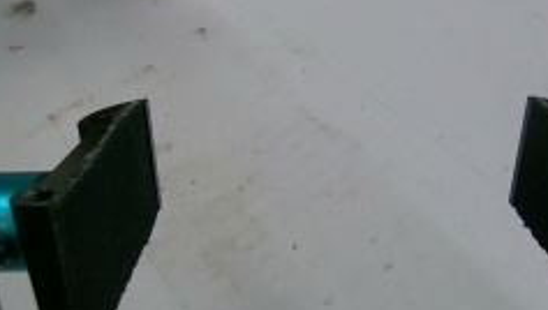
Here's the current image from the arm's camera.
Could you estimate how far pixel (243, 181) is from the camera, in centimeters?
27.0 centimeters
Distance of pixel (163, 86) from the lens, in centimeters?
32.8 centimeters
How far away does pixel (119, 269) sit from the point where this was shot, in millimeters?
93 millimeters
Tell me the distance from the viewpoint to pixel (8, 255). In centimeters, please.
8.0 centimeters
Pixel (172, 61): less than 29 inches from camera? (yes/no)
Yes
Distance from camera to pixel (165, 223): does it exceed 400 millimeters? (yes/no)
No
